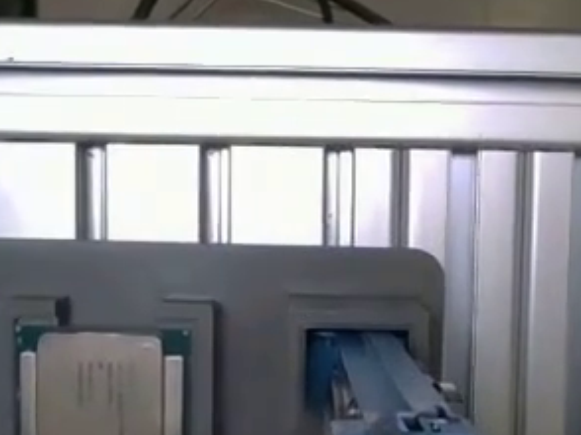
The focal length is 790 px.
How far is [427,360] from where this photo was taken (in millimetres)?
236

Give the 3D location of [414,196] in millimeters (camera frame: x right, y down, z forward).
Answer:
(40, -7, 251)

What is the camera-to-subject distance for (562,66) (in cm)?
24.8

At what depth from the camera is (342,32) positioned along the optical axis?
251mm

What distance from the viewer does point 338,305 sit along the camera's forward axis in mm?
236

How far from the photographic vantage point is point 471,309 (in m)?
0.25

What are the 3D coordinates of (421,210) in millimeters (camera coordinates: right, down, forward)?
(42, -2, 250)

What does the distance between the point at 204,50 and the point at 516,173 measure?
0.11m

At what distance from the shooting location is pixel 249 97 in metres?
0.25

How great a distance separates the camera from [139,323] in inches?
9.65

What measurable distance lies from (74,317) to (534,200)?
150 mm

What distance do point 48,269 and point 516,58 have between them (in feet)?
0.53

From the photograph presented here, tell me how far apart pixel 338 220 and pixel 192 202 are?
4.7cm

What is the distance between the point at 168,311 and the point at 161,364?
0.02 m

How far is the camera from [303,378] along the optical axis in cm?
23.7

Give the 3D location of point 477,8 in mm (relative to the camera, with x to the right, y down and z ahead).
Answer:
(249, -277, 1043)

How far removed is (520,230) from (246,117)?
9.5 centimetres

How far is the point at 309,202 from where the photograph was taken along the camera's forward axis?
25.2 centimetres
